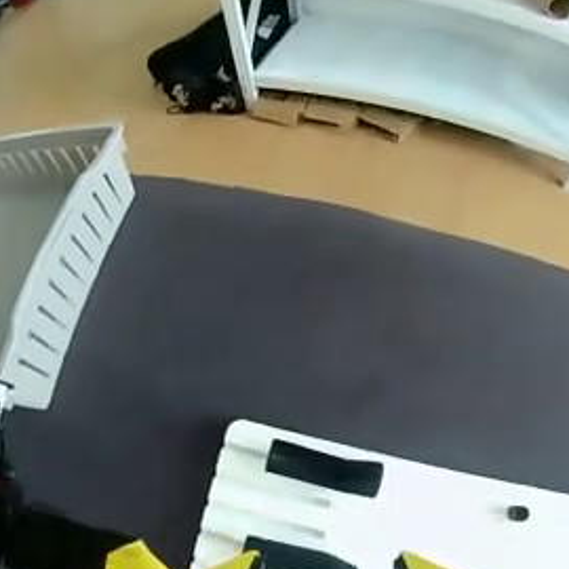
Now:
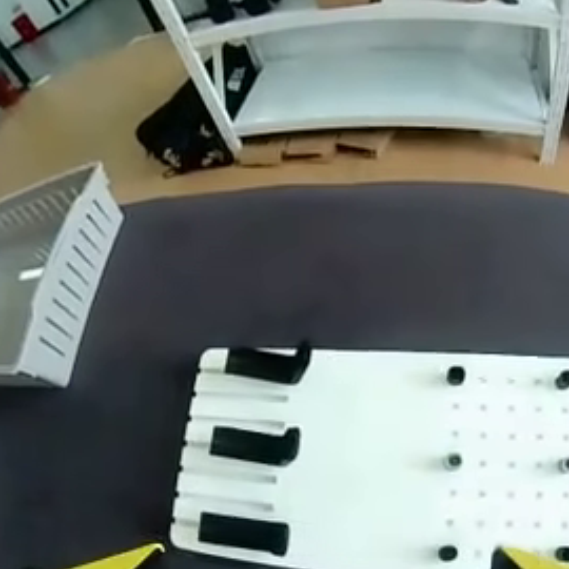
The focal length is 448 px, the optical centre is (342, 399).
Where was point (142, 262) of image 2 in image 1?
[155, 267]
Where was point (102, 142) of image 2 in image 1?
[110, 63]
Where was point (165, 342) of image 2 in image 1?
[178, 391]
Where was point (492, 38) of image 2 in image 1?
[548, 50]
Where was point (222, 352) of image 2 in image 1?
[260, 435]
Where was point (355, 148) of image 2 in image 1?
[376, 126]
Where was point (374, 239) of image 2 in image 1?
[452, 318]
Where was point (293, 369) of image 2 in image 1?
[348, 478]
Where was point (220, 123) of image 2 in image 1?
[241, 69]
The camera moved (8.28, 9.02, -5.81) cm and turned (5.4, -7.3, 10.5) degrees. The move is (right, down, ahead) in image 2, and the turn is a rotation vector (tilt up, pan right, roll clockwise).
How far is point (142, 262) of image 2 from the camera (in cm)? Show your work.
Match in image 1: (155, 267)
Lens distortion: too large to triangulate
Estimated depth ≈ 40.7 cm
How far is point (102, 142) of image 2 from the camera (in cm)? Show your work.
Match in image 1: (110, 63)
Lens distortion: too large to triangulate
Estimated depth ≈ 176.8 cm
